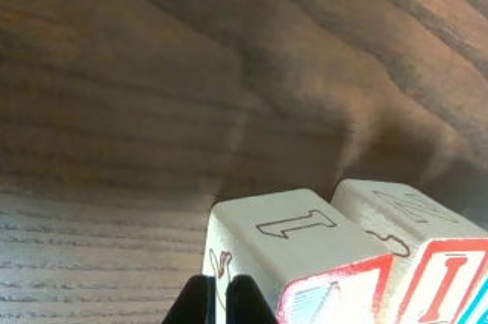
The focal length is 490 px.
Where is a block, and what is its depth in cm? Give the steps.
Position in the image: (282, 239)
Edge pixels: (208, 237), (377, 311)
Size in pixels = √((377 − 208)² + (311 − 237)²) = 184 px
True size ≈ 4.0 cm
Depth = focal length × true size ÷ size in pixels = 490 × 4.0 ÷ 184 = 10.7 cm
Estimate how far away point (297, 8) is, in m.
0.11
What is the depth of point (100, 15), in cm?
8.7
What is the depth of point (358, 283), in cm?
9.9
